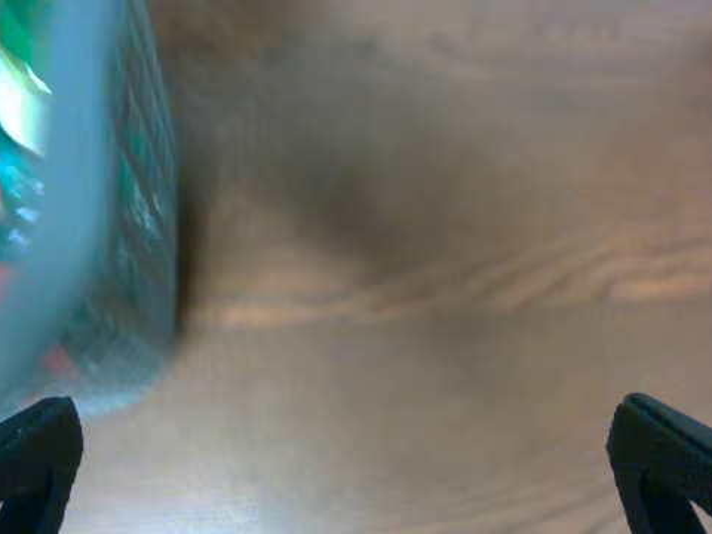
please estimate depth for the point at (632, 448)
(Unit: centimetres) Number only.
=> 8.8
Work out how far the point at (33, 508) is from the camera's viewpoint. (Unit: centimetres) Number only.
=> 8.4
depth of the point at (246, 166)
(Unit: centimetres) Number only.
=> 41.8
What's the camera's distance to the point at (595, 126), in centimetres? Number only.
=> 47.3
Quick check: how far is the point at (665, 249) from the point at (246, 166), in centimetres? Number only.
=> 38.2
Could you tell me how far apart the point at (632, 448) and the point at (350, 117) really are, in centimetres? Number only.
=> 40.1
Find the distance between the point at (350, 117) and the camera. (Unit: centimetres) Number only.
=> 44.6
